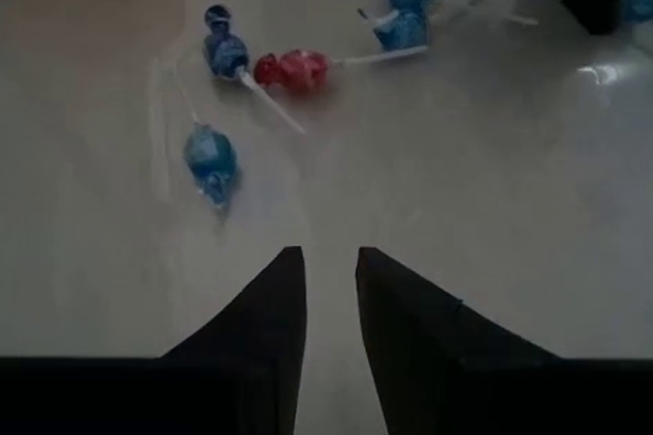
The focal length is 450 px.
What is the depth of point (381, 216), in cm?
17.8
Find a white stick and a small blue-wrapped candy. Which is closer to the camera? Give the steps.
White stick: at (246, 78), depth ≈ 20.8 cm
Small blue-wrapped candy: at (209, 152), depth ≈ 17.8 cm
Depths: 17.8 < 20.8
Closer: small blue-wrapped candy
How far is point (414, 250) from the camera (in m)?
0.169
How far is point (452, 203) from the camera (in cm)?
17.9
